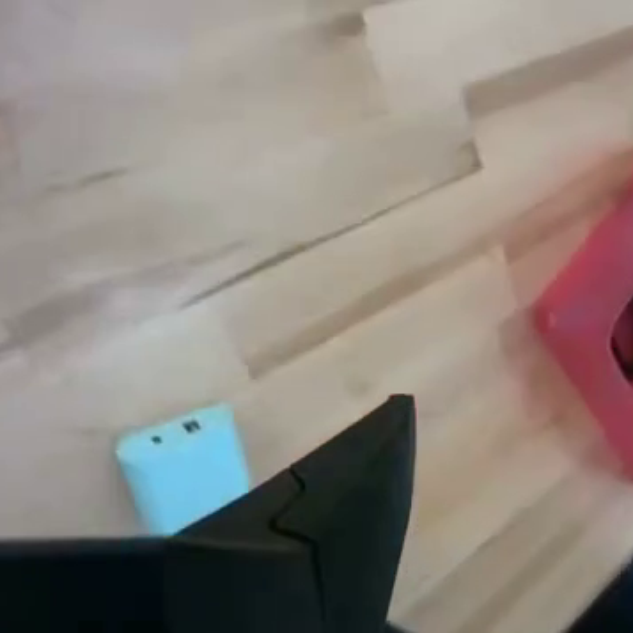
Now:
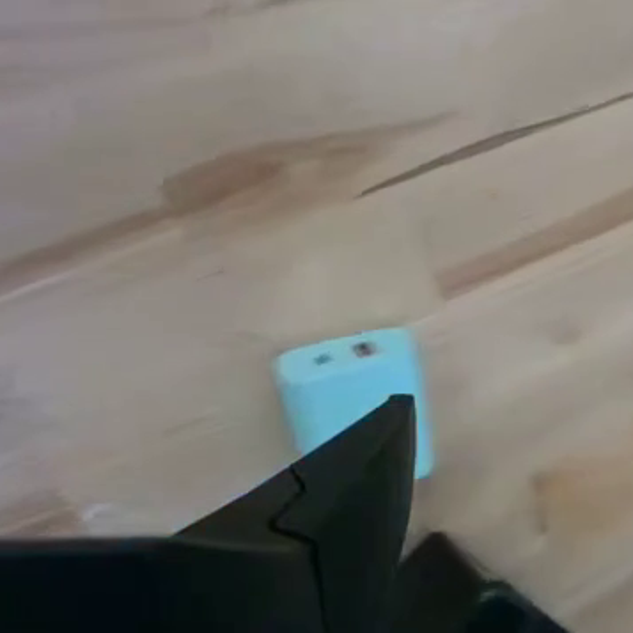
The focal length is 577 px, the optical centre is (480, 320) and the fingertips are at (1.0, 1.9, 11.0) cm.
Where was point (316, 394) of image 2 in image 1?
[153, 469]
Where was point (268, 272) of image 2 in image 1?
[102, 377]
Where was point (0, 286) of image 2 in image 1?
out of view
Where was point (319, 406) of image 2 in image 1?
[156, 479]
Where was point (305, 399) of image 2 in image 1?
[144, 475]
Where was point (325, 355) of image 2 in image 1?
[158, 436]
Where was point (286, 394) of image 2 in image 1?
[127, 473]
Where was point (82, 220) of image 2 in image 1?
out of view
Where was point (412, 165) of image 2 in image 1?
[215, 283]
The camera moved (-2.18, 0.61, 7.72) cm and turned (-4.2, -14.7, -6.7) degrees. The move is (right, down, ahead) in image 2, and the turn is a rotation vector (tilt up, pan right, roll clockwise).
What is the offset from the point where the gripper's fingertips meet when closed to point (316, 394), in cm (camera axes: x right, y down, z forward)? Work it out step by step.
Same point in image 1: (153, 469)
Lens distortion: small, but the shift is too small to rely on once the turn is undone
Depth ~ 17.1 cm
Right of the camera = (x - centre x) * depth / focal length = (316 - 480) * 17.1 / 577 = -4.9 cm
Down from the camera = (y - centre y) * depth / focal length = (394 - 320) * 17.1 / 577 = 2.2 cm
Offset = (right, down, depth) - fingertips = (-4.9, 2.2, 17.1) - (1.0, 1.9, 11.0) = (-5.9, 0.3, 6.1) cm
Is that point where the fingertips would close? no
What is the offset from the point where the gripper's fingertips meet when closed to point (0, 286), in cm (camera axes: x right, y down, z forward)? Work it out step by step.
Same point in image 1: out of view, so can't triangulate
Depth ~ 15.1 cm
Right of the camera = (x - centre x) * depth / focal length = (0 - 480) * 15.1 / 577 = -12.6 cm
Down from the camera = (y - centre y) * depth / focal length = (286 - 320) * 15.1 / 577 = -0.9 cm
Offset = (right, down, depth) - fingertips = (-12.6, -0.9, 15.1) - (1.0, 1.9, 11.0) = (-13.6, -2.8, 4.1) cm
Is that point where the fingertips would close? no
